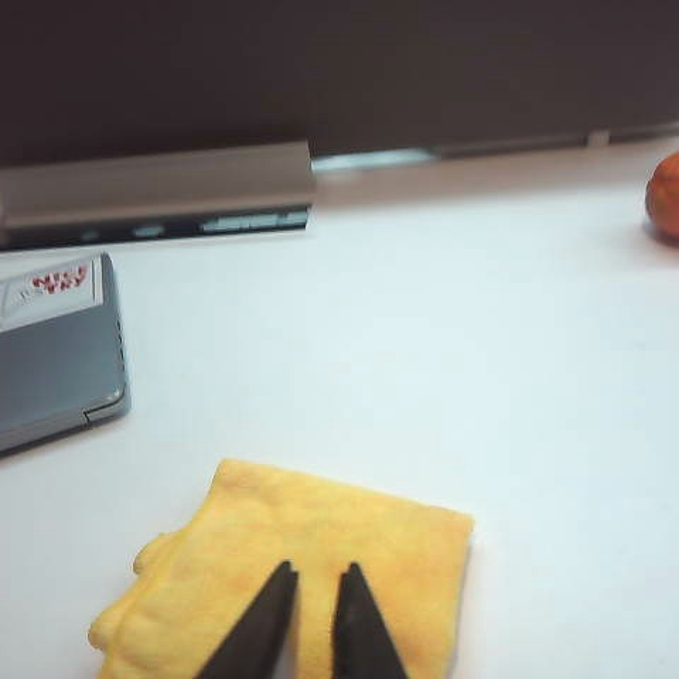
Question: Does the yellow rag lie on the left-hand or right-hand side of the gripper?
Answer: left

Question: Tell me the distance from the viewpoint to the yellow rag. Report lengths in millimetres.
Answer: 351 millimeters

